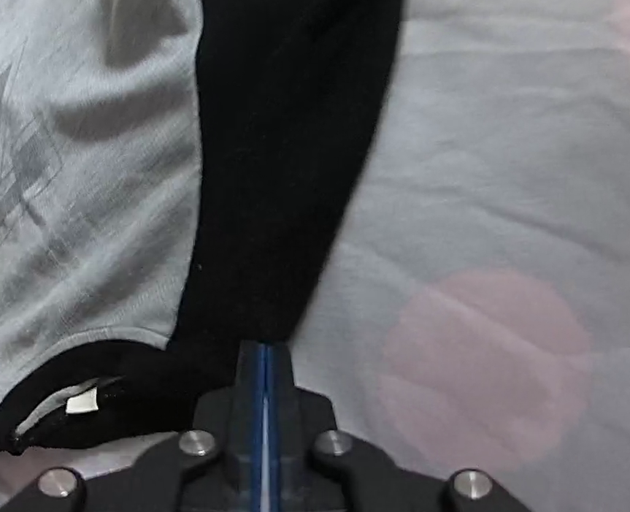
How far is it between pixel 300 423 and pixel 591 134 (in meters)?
0.12

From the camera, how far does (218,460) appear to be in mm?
74

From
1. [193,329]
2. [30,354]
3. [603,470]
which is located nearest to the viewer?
[603,470]

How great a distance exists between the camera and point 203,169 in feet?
0.53

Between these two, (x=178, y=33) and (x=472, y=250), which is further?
(x=178, y=33)

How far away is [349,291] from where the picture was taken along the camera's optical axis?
14.2 centimetres

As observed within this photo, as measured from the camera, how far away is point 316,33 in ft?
0.49

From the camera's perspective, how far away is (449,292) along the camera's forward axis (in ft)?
0.43

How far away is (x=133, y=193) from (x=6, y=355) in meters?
0.12

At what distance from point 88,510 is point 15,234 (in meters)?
0.19

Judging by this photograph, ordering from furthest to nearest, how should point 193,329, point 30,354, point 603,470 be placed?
point 30,354
point 193,329
point 603,470

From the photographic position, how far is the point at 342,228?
144mm

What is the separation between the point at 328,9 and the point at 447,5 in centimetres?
4.4

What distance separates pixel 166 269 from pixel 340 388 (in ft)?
0.26

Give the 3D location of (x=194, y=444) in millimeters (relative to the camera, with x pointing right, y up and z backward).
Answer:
(-21, -34, -74)

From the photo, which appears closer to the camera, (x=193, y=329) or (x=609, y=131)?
(x=609, y=131)

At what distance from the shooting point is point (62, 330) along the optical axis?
184 mm

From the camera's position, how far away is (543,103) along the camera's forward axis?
124 millimetres

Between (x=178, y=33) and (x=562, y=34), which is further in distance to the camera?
(x=178, y=33)

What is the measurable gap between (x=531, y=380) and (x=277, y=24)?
0.15 metres

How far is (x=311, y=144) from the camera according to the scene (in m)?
0.15

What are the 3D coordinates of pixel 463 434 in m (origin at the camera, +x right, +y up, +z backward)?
(0.048, -0.056, -0.128)

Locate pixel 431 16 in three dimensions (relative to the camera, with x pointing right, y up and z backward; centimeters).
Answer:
(4.2, 8.2, -13.7)
